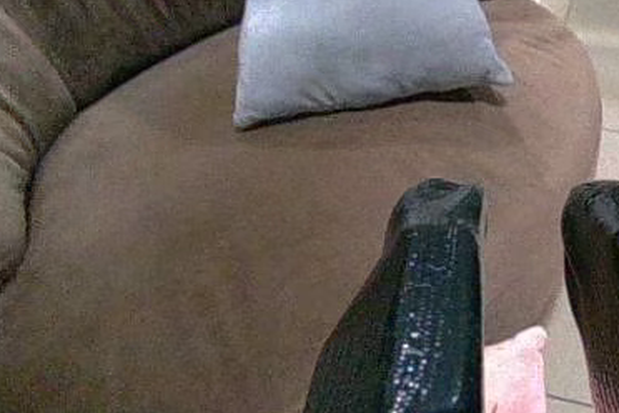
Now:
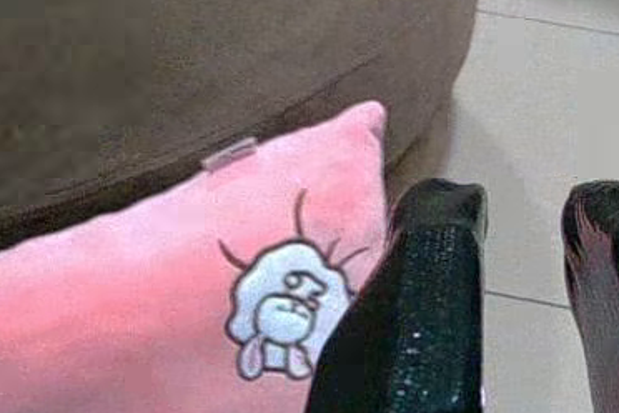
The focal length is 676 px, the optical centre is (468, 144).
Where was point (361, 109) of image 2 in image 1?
[530, 333]
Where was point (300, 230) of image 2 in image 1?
out of view
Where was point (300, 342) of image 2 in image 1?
out of view
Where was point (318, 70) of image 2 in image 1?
[491, 288]
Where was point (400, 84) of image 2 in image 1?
[544, 274]
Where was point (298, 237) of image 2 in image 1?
out of view
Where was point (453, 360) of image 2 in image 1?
on the gripper
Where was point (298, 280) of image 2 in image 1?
out of view
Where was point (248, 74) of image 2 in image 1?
hidden
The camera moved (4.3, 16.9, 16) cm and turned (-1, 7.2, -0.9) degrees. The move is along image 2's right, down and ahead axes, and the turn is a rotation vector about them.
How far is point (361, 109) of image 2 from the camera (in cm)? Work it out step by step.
Same point in image 1: (530, 333)
Lens distortion: small
With the camera's turn undone = (530, 333) rotated by (1, -7.2, 0.9) degrees = (442, 320)
Disparity in y = 320 - 109 = 211 px
Pixels from centre = 320 - 144 = 176 px
Depth = (focal length * move down - pixels from centre * move ahead) / disparity = (676 * 16.9 - 176 * 16) / 211 = (11424.4 - 2816) / 211 = 8608.4 / 211 = 40.8 cm
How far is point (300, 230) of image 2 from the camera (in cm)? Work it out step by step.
Same point in image 1: out of view, so can't triangulate
Depth ≈ 36.0 cm
